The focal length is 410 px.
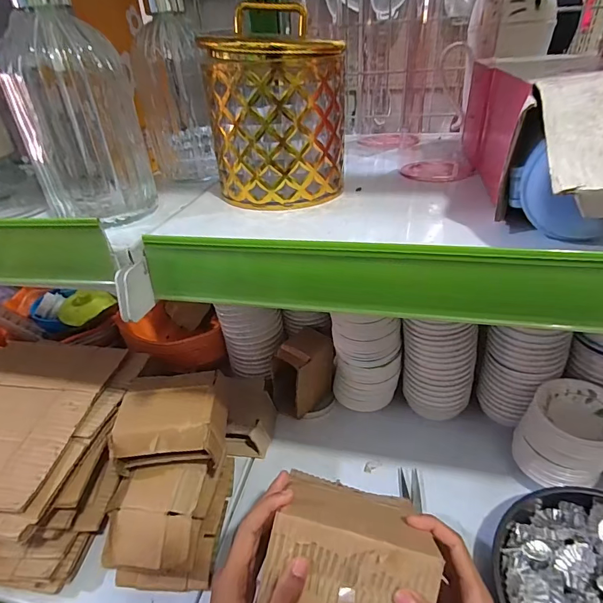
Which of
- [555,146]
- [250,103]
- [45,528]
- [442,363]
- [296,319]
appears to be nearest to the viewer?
[555,146]

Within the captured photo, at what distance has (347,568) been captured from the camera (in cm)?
31.4

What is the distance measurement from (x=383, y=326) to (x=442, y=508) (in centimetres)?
21.8

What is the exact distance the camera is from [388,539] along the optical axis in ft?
1.025

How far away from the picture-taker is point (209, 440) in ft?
1.333

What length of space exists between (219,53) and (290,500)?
1.100 feet

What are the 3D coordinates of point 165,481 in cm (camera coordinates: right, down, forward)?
(-13.9, 18.5, 41.6)

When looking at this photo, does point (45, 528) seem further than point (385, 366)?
No

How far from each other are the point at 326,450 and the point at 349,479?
6.4 centimetres

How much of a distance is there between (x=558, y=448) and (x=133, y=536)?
1.444 feet

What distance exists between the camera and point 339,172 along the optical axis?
1.011ft

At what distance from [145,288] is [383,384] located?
1.233 feet

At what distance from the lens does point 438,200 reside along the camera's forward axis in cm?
29.3

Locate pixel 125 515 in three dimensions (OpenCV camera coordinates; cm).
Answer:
(-17.2, 20.9, 39.8)

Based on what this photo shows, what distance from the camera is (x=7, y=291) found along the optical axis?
0.778 metres

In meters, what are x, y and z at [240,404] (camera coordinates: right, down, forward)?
(-0.083, 0.142, 0.558)

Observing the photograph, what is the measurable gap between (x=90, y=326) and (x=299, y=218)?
18.58 inches

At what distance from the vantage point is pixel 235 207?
307mm

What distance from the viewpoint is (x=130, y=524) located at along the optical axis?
394 millimetres

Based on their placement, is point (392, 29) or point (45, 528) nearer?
point (45, 528)

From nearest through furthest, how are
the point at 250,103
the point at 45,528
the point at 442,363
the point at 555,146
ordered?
the point at 555,146 → the point at 250,103 → the point at 45,528 → the point at 442,363

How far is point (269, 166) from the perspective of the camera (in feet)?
0.917

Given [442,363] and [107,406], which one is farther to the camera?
[442,363]
